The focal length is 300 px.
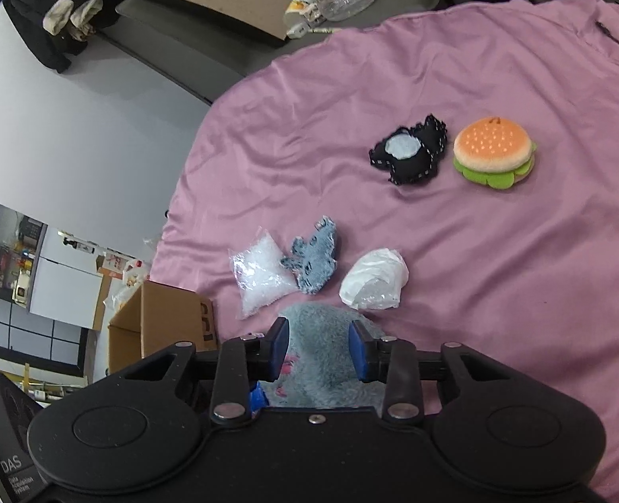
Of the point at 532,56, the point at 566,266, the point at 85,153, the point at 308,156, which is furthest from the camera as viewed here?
the point at 85,153

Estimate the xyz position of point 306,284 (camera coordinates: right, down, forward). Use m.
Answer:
(-0.003, 0.027, 0.240)

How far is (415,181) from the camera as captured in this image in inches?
8.48

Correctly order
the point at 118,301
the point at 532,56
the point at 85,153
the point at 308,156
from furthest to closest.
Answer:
1. the point at 118,301
2. the point at 85,153
3. the point at 308,156
4. the point at 532,56

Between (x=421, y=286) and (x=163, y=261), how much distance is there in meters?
0.44

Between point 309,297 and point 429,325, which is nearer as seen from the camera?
point 429,325

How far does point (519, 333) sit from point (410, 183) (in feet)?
0.45

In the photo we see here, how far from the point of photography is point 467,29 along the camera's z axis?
0.20 meters

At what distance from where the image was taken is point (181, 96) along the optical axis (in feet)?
4.38

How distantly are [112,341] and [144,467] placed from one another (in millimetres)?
411

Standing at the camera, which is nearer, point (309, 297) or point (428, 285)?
point (428, 285)

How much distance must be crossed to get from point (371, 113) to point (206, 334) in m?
0.29

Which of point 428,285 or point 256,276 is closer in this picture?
point 428,285

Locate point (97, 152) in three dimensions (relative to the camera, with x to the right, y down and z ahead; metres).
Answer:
(-0.990, -0.464, 1.069)

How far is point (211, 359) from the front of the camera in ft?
0.28

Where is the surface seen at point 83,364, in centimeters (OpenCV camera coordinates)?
(-236.1, 116.4, 225.0)

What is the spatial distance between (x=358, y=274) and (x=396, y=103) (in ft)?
0.58

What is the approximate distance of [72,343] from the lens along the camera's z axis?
2198mm

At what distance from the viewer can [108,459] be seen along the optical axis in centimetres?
3.4

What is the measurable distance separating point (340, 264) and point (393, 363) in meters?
0.16

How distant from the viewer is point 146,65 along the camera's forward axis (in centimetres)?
113.6

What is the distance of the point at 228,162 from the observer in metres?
0.41

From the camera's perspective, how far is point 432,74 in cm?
22.5
